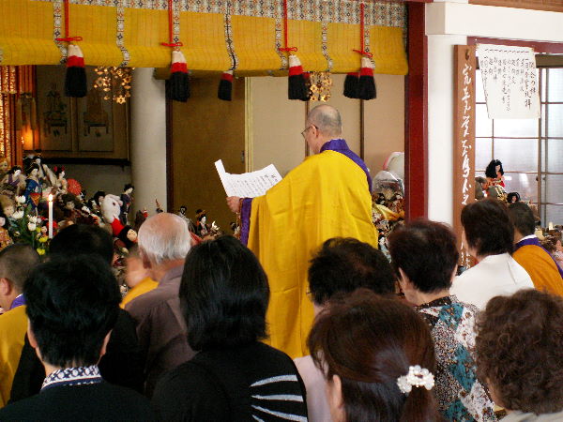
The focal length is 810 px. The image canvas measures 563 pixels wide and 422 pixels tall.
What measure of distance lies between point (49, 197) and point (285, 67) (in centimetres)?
177

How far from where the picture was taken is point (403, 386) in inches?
48.8

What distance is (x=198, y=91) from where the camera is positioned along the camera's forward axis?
890cm

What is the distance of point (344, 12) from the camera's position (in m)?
5.06

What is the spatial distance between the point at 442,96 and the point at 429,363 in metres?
4.23

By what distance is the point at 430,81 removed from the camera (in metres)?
5.32

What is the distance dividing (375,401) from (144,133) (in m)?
7.94

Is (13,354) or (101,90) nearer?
(13,354)

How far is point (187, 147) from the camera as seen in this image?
29.5ft

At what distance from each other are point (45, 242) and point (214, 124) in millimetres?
4557

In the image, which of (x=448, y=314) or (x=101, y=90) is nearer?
(x=448, y=314)

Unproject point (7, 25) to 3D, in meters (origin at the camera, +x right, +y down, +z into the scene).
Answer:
(-1.35, -0.92, 4.00)

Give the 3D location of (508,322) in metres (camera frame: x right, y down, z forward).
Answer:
(0.42, 0.21, 1.49)

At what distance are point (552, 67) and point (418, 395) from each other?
8.43 metres

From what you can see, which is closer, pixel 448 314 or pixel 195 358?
pixel 195 358

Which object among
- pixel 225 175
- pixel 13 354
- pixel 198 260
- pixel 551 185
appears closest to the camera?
pixel 198 260

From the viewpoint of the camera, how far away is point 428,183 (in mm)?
5375

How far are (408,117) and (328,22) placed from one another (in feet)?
2.83

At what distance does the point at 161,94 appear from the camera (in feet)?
29.3

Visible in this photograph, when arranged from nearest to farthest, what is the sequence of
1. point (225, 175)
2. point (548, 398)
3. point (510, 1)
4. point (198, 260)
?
1. point (548, 398)
2. point (198, 260)
3. point (225, 175)
4. point (510, 1)

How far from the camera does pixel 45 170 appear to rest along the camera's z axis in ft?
23.6

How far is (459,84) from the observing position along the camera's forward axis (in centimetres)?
531

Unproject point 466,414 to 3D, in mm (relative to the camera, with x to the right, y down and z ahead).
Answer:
(452, 496, 1971)
